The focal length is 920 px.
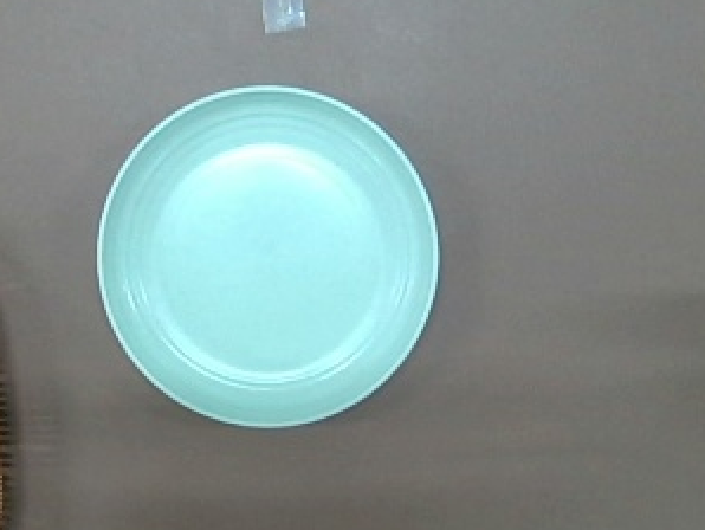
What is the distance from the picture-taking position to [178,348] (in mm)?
541

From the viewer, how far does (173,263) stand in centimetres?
54.3

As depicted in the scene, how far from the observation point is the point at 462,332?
0.565 meters

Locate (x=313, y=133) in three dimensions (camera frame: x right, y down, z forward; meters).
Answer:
(-0.024, -0.076, 0.542)

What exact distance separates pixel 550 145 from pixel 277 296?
0.181 meters

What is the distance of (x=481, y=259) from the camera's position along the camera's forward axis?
0.562 meters

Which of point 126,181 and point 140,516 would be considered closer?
point 126,181

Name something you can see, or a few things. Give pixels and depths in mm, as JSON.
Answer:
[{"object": "plate", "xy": [268, 259], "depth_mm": 548}]

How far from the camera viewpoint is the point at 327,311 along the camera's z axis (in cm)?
55.1

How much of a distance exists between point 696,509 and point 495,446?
130mm

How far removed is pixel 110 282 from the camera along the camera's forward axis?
52.4cm

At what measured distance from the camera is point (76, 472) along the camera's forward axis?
55.6 centimetres

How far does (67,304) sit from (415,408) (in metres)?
0.222

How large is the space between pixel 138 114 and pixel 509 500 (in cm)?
32.6

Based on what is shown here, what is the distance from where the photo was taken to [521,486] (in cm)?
57.5

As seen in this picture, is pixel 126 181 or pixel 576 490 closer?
pixel 126 181

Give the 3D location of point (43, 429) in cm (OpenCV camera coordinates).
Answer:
(-19.3, 10.3, 55.2)

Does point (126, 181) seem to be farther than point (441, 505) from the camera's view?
No
